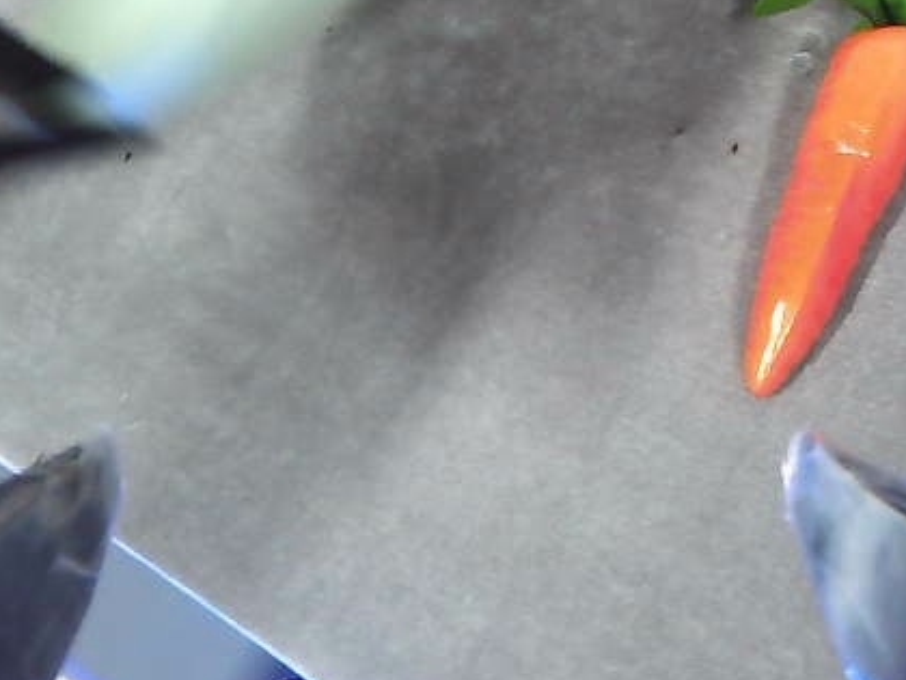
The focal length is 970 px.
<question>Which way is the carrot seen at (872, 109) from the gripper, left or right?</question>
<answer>right</answer>
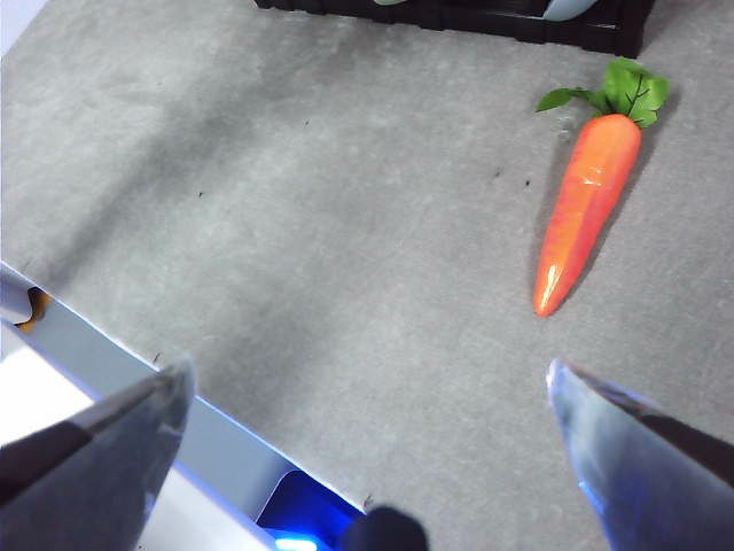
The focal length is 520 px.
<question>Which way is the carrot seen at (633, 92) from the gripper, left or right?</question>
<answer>right</answer>
